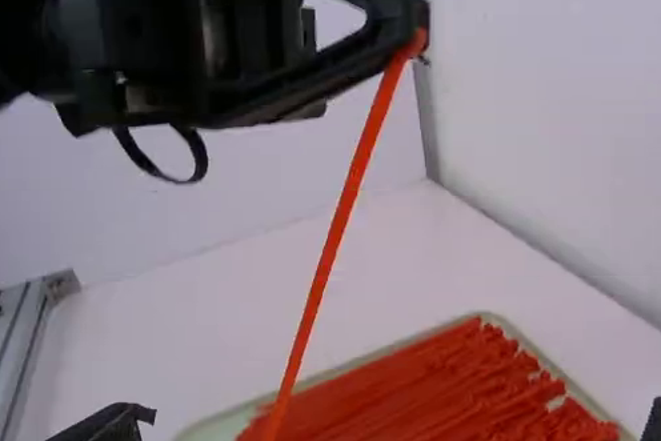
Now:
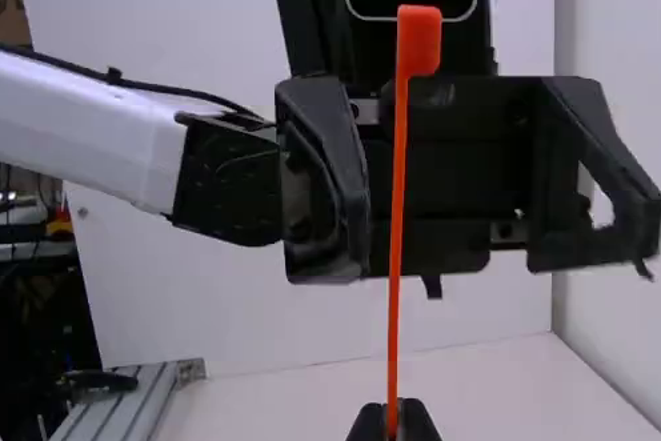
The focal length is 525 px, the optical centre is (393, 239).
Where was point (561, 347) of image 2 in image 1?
[437, 189]
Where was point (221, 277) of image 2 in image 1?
[67, 179]
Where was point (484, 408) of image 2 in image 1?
[371, 256]
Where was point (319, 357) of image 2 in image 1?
[200, 244]
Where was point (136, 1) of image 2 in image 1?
out of view
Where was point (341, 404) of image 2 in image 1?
[231, 282]
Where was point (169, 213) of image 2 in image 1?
moved
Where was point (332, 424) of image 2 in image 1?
[224, 301]
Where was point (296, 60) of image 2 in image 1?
out of view
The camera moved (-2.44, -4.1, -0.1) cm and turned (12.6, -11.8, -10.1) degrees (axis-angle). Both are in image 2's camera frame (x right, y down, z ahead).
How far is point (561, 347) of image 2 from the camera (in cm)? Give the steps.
In image 1: (437, 189)
Lens distortion: small
Without the rotation = (437, 189) rotated by (-12.6, 11.8, 10.1) degrees = (548, 324)
Parallax in y = 324 - 347 = -23 px
Pixels from centre = 324 - 239 = 85 px
Depth = (focal length * move down - pixels from centre * move ahead) / parallax = (525 * (-4.1) - 85 * (-0.1)) / (-23) = (-2152.5 - (-8.5)) / (-23) = -2144 / (-23) = 93.2 cm
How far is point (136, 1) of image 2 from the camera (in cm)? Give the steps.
In image 1: out of view, so can't triangulate
Depth ≈ 72.2 cm
